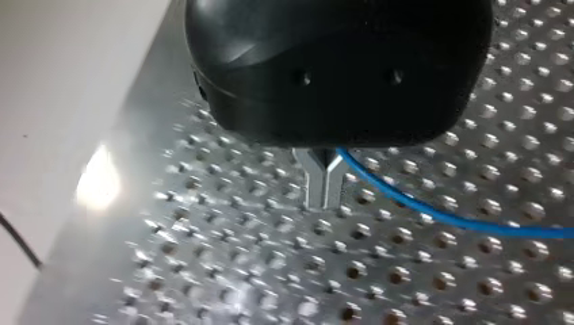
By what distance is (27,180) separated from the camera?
270 mm

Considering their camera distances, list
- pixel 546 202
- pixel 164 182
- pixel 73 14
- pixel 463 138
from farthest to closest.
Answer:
pixel 73 14
pixel 164 182
pixel 463 138
pixel 546 202

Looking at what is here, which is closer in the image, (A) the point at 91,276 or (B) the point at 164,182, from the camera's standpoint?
(A) the point at 91,276

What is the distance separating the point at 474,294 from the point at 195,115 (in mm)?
192

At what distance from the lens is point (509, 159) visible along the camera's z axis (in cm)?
21.7

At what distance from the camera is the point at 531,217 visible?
201mm

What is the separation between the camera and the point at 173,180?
0.814ft

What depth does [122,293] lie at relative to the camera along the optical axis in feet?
0.720

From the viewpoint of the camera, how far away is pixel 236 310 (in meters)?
0.204

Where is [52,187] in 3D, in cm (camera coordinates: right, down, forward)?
(-15.3, 0.8, 26.4)

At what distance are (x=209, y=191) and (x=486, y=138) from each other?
0.519ft

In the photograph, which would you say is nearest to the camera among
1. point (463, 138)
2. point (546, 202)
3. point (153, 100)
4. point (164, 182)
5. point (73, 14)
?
point (546, 202)

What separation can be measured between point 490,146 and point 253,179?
13.1 centimetres

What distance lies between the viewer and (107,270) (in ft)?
0.746

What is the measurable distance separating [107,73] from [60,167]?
0.268 feet

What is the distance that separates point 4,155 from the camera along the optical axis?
0.285 meters

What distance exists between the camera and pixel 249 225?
225 millimetres

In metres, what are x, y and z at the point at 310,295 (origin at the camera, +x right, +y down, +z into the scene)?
(0.009, 0.059, 0.201)

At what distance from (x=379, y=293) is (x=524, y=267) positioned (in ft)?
0.220

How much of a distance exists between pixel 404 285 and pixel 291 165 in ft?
0.294

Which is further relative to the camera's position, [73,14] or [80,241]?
[73,14]

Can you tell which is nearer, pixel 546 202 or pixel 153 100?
pixel 546 202

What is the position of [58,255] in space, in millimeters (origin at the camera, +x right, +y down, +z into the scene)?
(-134, 46, 238)
